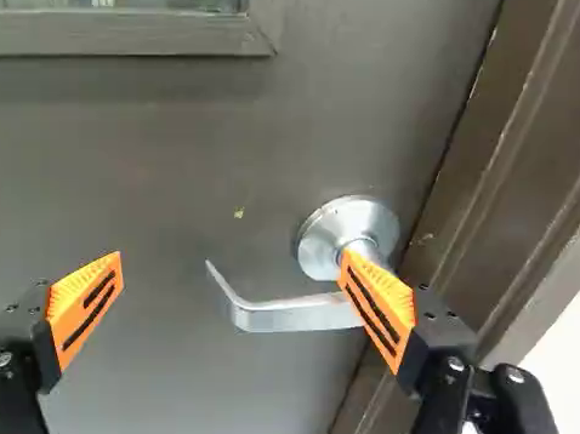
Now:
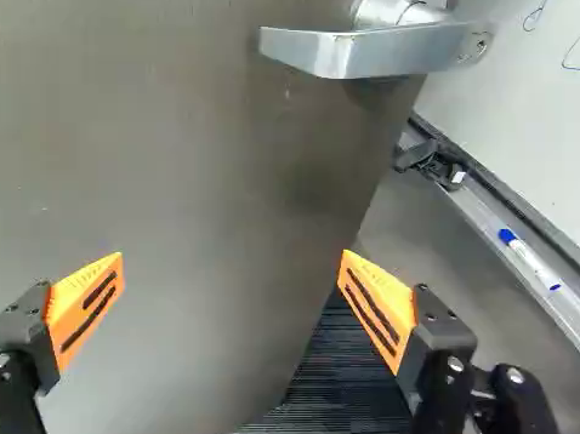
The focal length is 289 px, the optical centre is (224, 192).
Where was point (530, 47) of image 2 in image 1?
hidden
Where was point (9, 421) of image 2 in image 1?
on the gripper
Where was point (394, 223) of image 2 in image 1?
hidden
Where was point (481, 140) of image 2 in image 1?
hidden
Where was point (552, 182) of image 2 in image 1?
hidden
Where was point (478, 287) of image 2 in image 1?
hidden
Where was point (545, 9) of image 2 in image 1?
hidden
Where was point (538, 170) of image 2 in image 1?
hidden
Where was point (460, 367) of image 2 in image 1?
on the gripper
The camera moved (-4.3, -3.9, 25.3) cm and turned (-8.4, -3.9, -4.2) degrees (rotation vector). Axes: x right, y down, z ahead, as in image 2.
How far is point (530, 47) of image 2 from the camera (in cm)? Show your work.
Same point in image 1: hidden, so can't triangulate
Depth ≈ 48.9 cm
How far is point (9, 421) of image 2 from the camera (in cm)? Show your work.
Same point in image 1: it moves with the camera, so can't triangulate
Depth ≈ 8.4 cm
